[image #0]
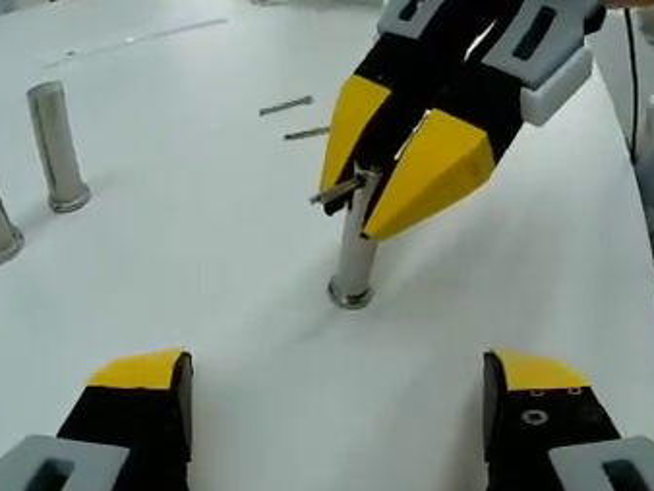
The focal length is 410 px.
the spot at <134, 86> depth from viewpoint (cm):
31.6
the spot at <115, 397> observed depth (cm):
8.1
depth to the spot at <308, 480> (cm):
11.2
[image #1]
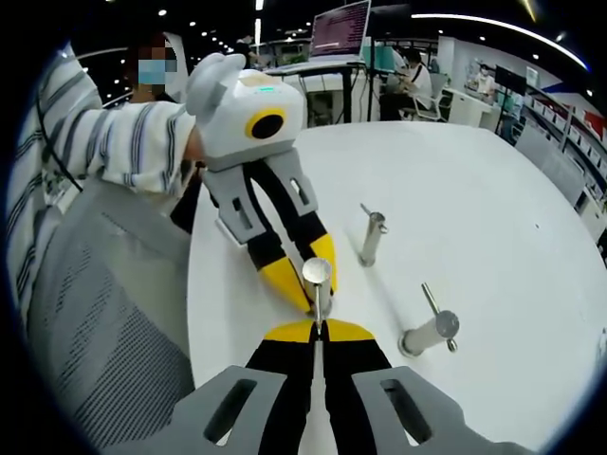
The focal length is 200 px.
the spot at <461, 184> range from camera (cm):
29.1
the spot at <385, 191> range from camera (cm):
28.0
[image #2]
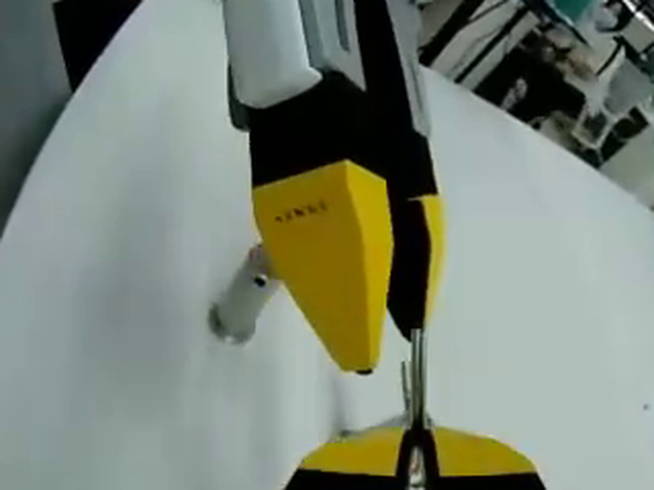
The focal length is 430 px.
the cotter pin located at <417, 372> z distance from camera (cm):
12.6
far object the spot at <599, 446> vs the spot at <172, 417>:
spot at <599, 446>
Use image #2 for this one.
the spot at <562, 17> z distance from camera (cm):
145.6
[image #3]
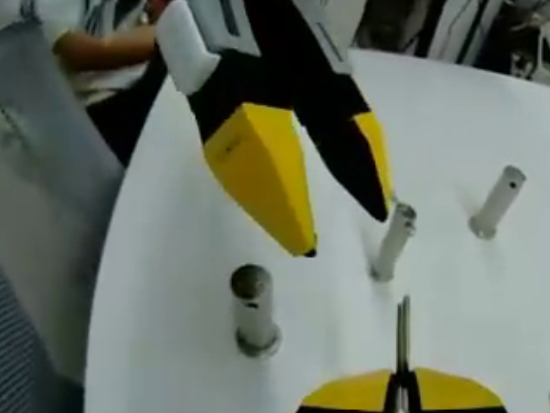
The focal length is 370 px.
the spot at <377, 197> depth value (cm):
15.3
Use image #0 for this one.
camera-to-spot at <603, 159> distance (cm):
31.7
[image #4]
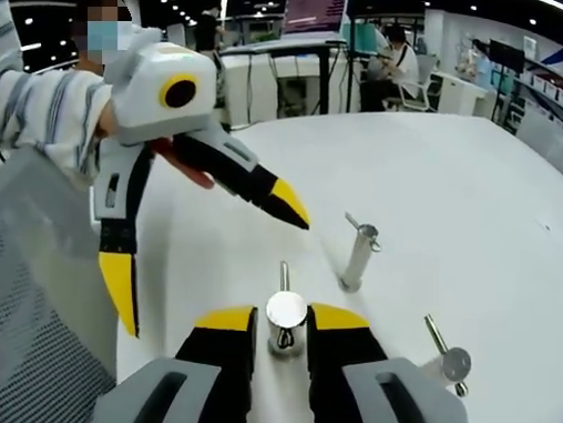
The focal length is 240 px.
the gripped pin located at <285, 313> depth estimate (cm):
10.2
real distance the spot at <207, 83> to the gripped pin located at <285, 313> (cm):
14.6
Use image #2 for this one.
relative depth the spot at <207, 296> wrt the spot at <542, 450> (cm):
-4.0
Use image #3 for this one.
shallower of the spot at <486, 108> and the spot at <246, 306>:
spot at <246, 306>
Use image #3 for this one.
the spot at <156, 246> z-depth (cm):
25.6
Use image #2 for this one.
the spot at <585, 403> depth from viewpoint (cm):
32.3
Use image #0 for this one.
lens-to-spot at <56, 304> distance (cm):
14.4
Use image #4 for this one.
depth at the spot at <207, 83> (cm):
13.6
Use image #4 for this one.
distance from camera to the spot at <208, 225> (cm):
24.0
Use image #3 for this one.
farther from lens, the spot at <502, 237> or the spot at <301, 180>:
spot at <502, 237>
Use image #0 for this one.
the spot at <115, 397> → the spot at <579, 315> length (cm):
19.3
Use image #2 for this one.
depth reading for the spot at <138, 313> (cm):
20.5
